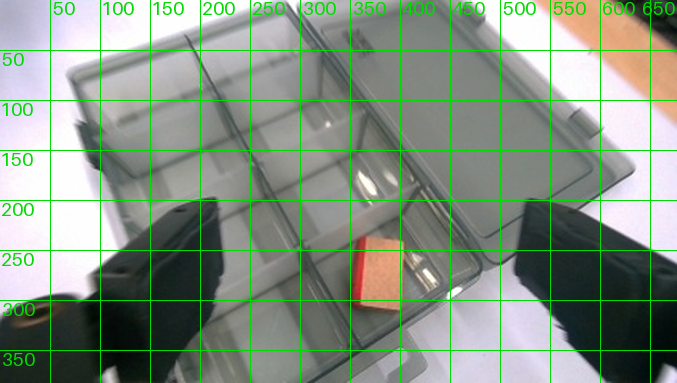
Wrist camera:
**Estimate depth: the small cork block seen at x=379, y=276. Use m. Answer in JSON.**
{"value_m": 0.171}

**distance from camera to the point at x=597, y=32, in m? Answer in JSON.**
{"value_m": 0.296}

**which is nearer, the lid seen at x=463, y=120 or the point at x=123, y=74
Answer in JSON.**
{"value": "point at x=123, y=74"}

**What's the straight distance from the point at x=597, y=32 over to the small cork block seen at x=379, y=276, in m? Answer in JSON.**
{"value_m": 0.298}

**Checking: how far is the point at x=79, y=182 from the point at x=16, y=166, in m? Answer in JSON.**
{"value_m": 0.039}

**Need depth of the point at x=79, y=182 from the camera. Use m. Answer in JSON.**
{"value_m": 0.201}

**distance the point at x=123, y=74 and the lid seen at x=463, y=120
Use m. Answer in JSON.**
{"value_m": 0.207}

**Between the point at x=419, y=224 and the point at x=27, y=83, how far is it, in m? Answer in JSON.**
{"value_m": 0.268}

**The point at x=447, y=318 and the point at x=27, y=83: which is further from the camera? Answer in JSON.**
{"value": "point at x=27, y=83"}

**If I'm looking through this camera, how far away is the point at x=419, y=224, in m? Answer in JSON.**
{"value_m": 0.198}

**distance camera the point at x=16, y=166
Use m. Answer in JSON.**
{"value_m": 0.203}

